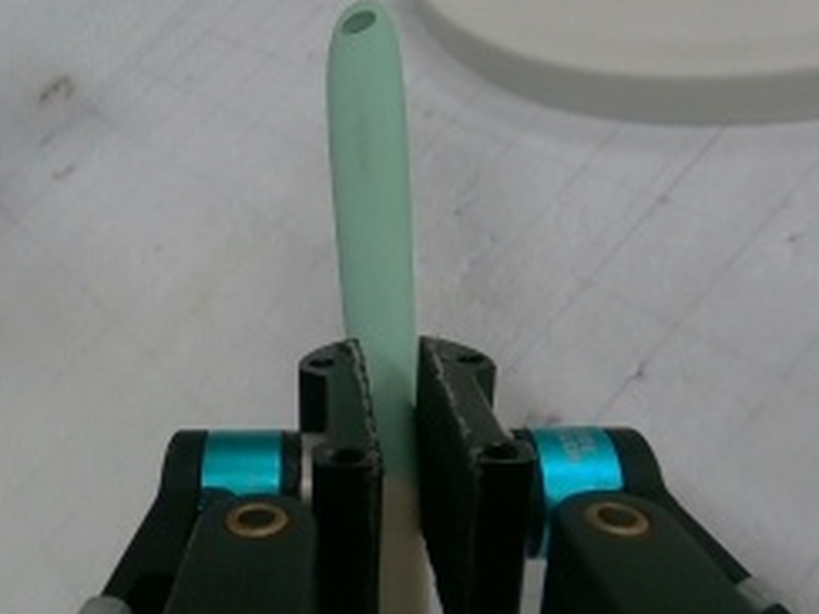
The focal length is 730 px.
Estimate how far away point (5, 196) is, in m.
0.259
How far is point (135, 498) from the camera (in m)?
0.165
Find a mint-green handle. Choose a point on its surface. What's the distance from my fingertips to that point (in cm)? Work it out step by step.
Where the fingertips would meet: at (374, 416), depth ≈ 11.2 cm
Mint-green handle: at (360, 85), depth ≈ 12.8 cm
Forward = object depth − fingertip depth = 12.8 − 11.2 = 1.6 cm
Right of the fingertips ≈ -0.1 cm
Down from the fingertips ≈ -5.7 cm
Total distance = √(forward² + right² + down²) = √(1.6² + (-0.1)² + (-5.7)²) = 5.9 cm
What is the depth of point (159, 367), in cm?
18.3
